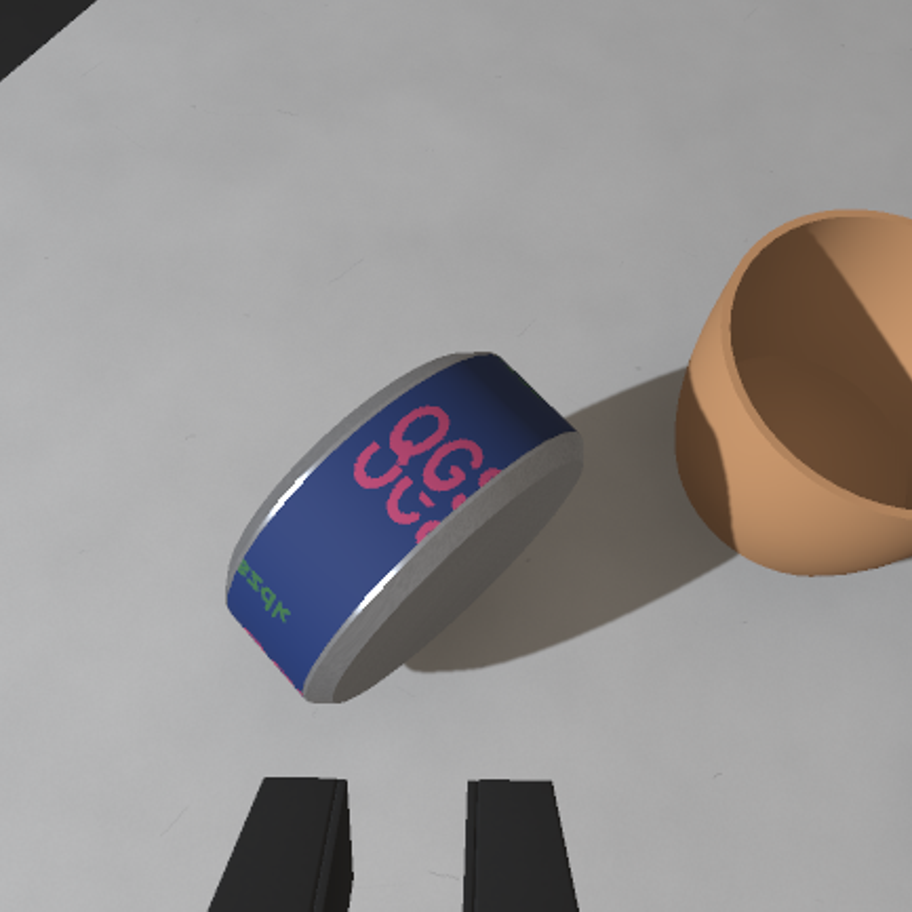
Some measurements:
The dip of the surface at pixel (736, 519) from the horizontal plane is 82°.
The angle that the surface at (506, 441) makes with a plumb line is 69°.
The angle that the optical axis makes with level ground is 65°.
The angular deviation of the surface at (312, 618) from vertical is 36°.
